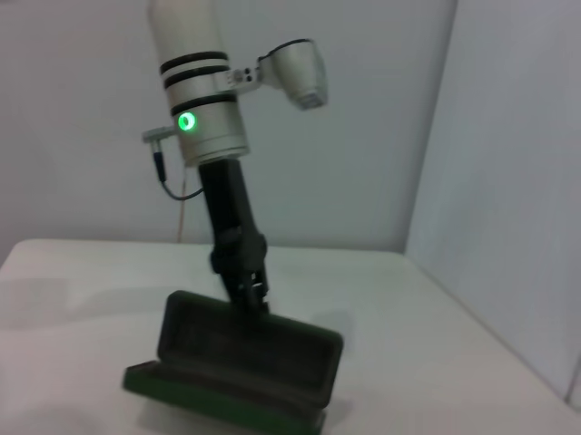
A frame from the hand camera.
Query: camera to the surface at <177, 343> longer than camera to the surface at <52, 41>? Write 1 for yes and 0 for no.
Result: 0
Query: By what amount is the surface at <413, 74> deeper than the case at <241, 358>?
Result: 39.3 cm
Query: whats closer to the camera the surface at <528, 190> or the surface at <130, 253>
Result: the surface at <528, 190>
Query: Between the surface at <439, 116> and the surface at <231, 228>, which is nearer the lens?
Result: the surface at <231, 228>
